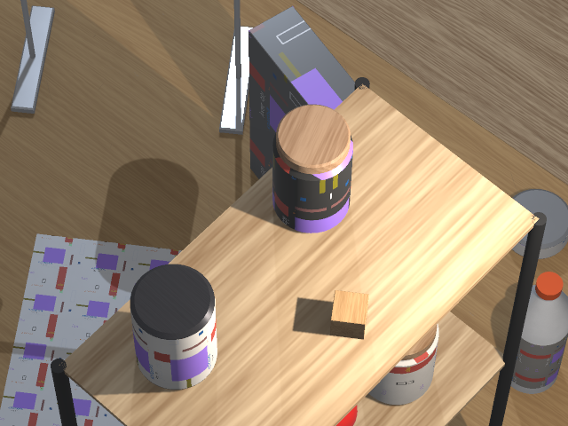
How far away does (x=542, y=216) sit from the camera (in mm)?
2139

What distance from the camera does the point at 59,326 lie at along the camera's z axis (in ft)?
9.06

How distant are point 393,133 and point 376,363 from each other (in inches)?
9.68

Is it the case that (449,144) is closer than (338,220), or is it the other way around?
(338,220)

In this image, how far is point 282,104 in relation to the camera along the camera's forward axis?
103.52 inches

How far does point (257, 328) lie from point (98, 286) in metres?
0.74

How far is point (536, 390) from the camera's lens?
271.1 cm

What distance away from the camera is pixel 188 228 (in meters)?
2.83

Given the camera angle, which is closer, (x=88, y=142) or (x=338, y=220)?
(x=338, y=220)

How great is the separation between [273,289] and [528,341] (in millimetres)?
589

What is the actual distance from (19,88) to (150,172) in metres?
0.21

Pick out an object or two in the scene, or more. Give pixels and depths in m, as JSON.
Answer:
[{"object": "can", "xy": [174, 326], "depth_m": 1.957}, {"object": "bottle", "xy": [542, 336], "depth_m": 2.586}]

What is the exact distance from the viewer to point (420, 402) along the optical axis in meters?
2.38

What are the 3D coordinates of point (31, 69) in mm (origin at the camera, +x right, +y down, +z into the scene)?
(-326, -185, 2929)

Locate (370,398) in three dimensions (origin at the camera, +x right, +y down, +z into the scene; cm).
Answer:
(9.1, 19.4, 237.7)

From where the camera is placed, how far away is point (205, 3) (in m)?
3.00

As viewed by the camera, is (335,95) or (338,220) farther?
(335,95)

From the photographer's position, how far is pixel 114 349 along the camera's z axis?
6.785 ft
